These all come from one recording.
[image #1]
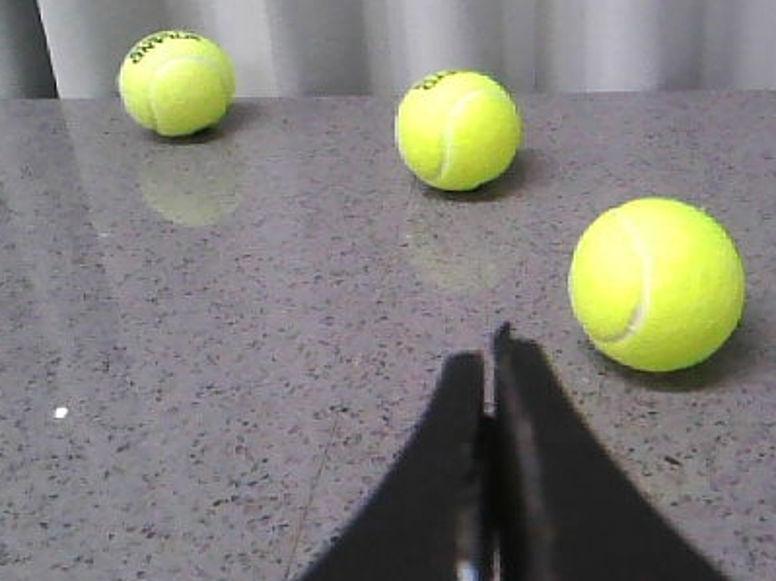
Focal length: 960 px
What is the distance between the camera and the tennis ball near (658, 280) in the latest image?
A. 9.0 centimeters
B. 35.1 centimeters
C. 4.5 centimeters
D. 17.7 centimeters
B. 35.1 centimeters

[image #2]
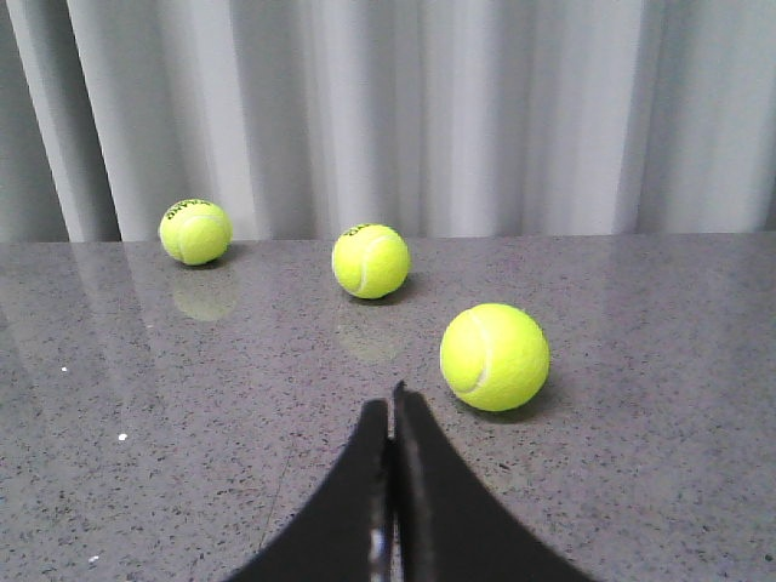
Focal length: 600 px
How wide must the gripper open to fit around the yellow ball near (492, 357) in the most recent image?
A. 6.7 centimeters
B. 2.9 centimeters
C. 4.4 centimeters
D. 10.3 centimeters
A. 6.7 centimeters

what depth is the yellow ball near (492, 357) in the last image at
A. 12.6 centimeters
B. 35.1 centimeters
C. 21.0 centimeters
B. 35.1 centimeters

